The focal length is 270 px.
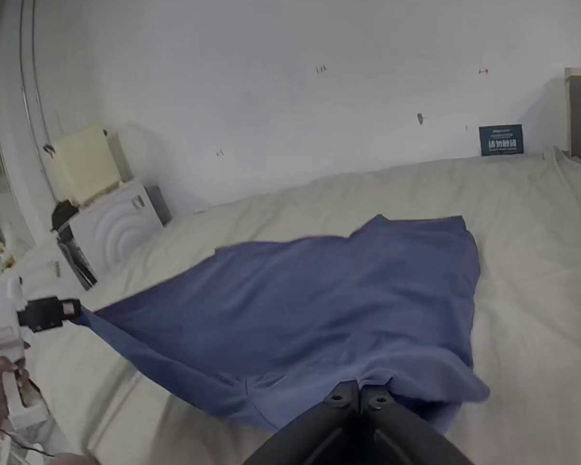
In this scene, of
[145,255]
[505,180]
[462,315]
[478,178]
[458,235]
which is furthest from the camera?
[145,255]

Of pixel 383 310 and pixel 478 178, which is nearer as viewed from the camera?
pixel 383 310

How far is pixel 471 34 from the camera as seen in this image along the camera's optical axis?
0.67 meters

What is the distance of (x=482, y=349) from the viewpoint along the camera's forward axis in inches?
9.01

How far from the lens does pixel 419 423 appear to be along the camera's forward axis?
6.2cm

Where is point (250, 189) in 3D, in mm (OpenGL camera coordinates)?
(-215, 222, -1434)

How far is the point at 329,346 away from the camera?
298 mm

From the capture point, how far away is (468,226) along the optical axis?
44.2 centimetres

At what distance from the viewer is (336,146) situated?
3.691 ft

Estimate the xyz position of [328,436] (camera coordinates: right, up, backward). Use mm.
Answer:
(8, -60, -66)

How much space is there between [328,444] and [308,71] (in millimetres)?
1200

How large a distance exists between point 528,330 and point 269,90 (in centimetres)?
123.9

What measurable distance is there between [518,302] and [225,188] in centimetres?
144.7

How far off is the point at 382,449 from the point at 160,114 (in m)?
1.80

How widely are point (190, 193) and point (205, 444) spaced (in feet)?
5.08

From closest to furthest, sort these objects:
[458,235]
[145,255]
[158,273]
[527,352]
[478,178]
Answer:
[527,352] < [458,235] < [478,178] < [158,273] < [145,255]

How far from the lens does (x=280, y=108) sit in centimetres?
115.1

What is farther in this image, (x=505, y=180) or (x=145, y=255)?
(x=145, y=255)

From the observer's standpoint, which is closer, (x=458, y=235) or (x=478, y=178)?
(x=458, y=235)

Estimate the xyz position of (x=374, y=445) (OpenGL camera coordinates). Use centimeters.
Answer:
(2.3, -6.8, -6.6)

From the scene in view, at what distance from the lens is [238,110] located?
4.078 ft

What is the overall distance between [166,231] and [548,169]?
5.341 ft

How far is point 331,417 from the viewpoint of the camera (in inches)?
2.93
